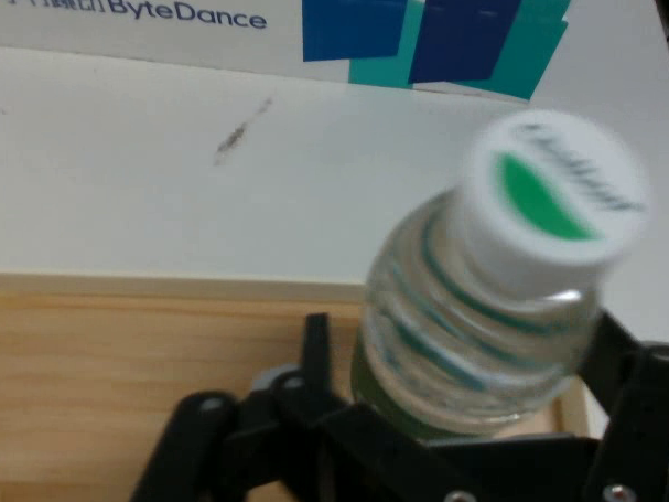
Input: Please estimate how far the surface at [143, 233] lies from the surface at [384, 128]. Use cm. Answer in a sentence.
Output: The distance separating the surface at [143, 233] and the surface at [384, 128] is roughly 13.1cm.
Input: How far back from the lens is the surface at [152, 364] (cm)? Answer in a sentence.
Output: The range from the camera to the surface at [152, 364] is 28.2cm.
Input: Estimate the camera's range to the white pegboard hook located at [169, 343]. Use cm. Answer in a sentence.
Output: I don't see any white pegboard hook in this image.
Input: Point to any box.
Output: [319, 25]
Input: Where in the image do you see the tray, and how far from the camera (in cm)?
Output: [120, 344], 28.5cm
